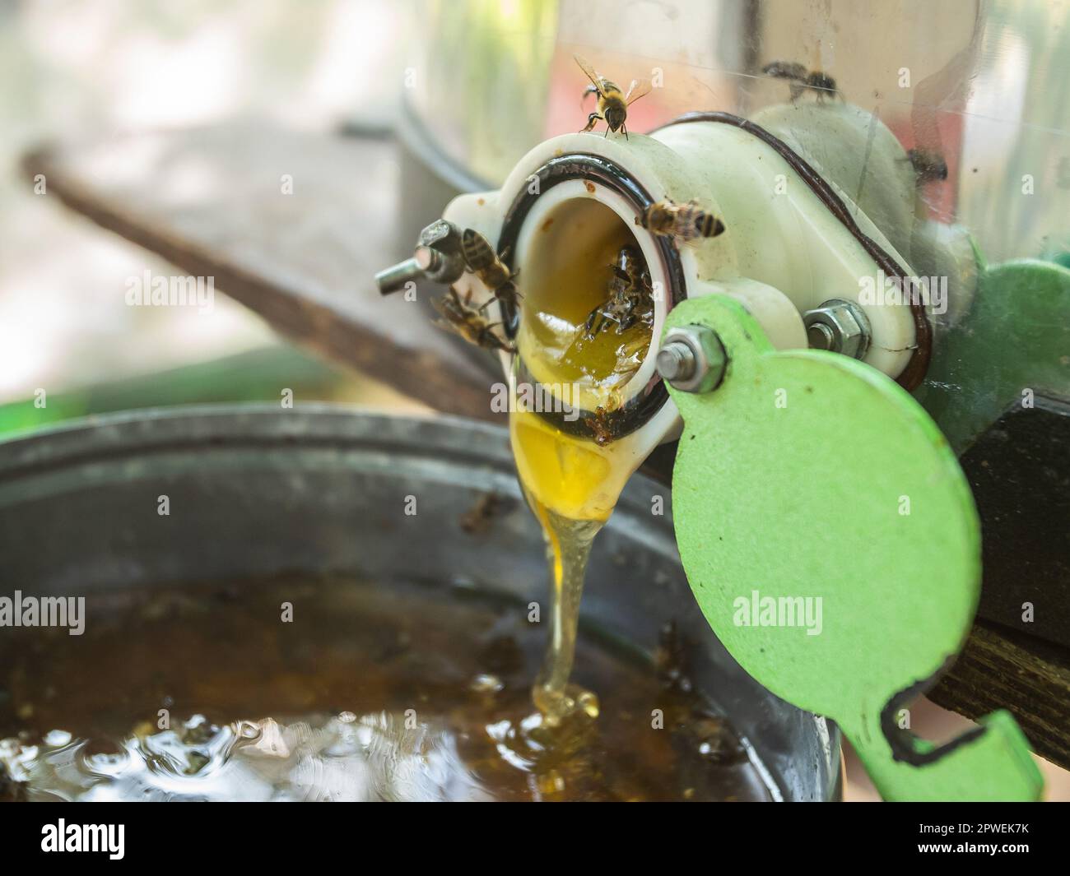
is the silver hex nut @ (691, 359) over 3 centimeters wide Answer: No.
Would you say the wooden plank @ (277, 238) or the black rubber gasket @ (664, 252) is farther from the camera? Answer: wooden plank
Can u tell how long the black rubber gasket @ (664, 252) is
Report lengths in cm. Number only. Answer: 6.3
